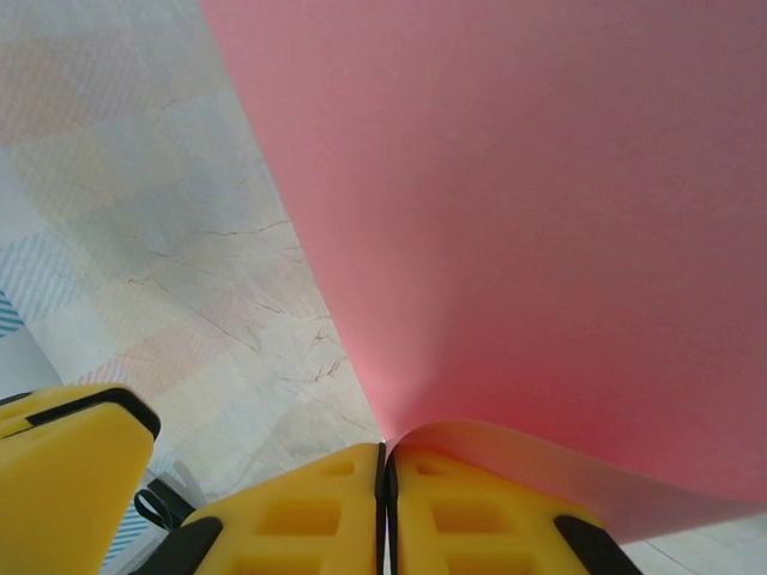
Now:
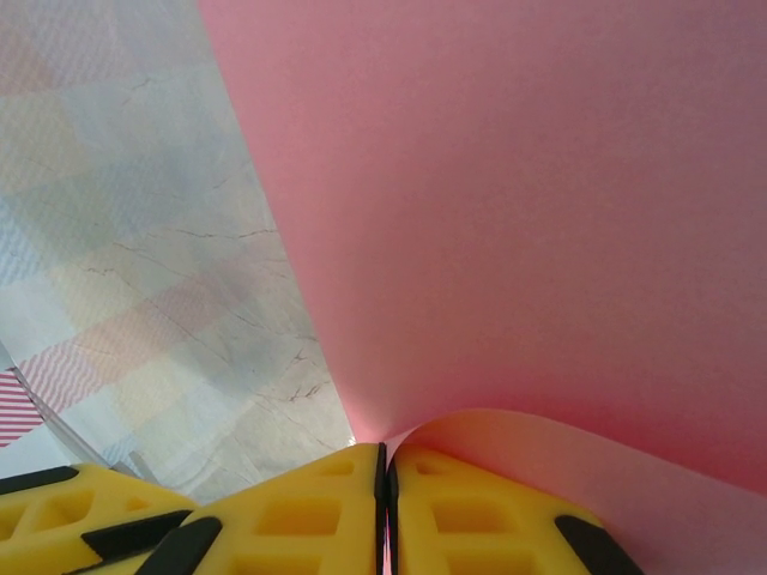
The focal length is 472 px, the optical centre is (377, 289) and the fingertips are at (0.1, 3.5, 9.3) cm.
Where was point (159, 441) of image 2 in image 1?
[200, 442]
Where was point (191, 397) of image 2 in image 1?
[225, 390]
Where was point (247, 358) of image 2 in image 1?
[273, 345]
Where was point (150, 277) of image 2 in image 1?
[183, 280]
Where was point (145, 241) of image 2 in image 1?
[177, 246]
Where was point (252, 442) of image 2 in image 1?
[283, 428]
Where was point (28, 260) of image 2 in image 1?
[74, 279]
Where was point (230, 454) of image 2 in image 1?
[264, 443]
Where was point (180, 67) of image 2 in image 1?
[200, 85]
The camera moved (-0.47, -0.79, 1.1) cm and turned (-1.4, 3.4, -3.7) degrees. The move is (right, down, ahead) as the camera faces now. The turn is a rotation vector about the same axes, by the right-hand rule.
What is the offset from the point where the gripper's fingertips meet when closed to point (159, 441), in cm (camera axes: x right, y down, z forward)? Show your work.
Match in image 1: (200, 442)
Lens distortion: small
Without the rotation = (200, 442) rotated by (1.4, -3.4, 3.7) degrees = (159, 420)
Shift in y = 420 - 441 = -21 px
Pixels from centre = 420 - 289 = 131 px
Depth = (focal length · move down - pixels from centre · move ahead) / shift = (472 · (-0.79) - 131 · 1.1) / (-21) = (-372.88 - 144.1) / (-21) = -516.98 / (-21) = 24.6 cm
Right of the camera ≈ -11.5 cm
Down from the camera ≈ 8.0 cm
Offset = (right, down, depth) - fingertips = (-11.5, 8.0, 24.6) - (0.1, 3.5, 9.3) = (-11.6, 4.5, 15.3) cm
If I closed now, would that point be between the fingertips? no
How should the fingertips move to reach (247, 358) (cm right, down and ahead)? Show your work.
Match in image 1: (273, 345)
Lens distortion: small
Without the rotation = (273, 345) rotated by (1.4, -3.4, 3.7) degrees = (240, 326)
Shift in y = 326 - 358 = -32 px
Pixels from centre = 326 - 289 = 37 px
Depth = (focal length · move down - pixels from centre · move ahead) / shift = (472 · (-0.79) - 37 · 1.1) / (-32) = (-372.88 - 40.7) / (-32) = -413.58 / (-32) = 12.9 cm
Right of the camera = (x - centre x) · depth / focal length = (247 - 377) · 12.9 / 472 = -3.6 cm
Down from the camera = (y - centre y) · depth / focal length = (358 - 289) · 12.9 / 472 = 1.9 cm
Offset = (right, down, depth) - fingertips = (-3.6, 1.9, 12.9) - (0.1, 3.5, 9.3) = (-3.7, -1.6, 3.6) cm
If I closed now, would that point be between the fingertips? no
